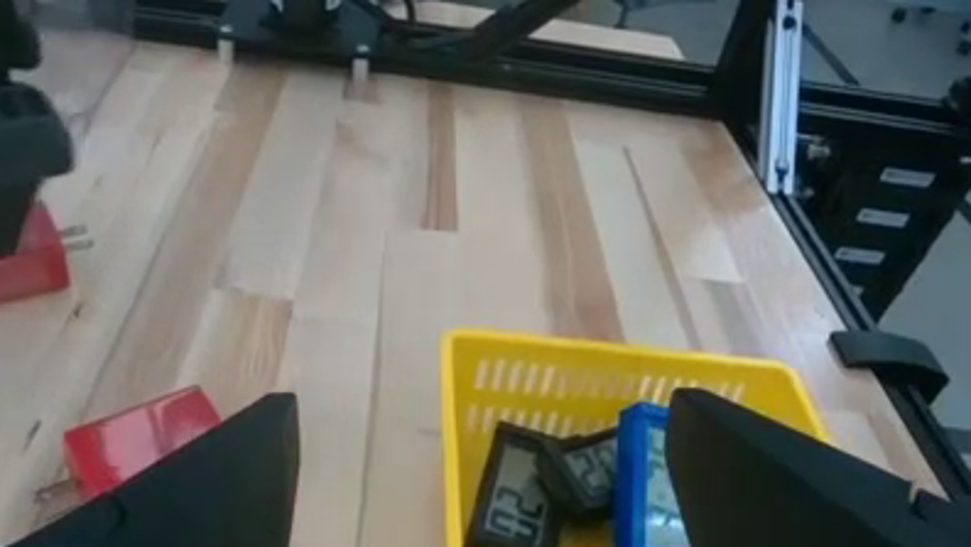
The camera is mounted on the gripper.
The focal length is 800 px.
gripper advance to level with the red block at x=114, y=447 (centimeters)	16
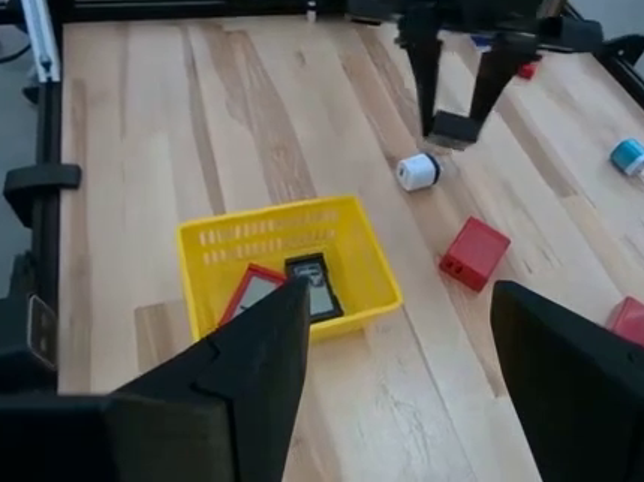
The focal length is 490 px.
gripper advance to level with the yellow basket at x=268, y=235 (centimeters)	29
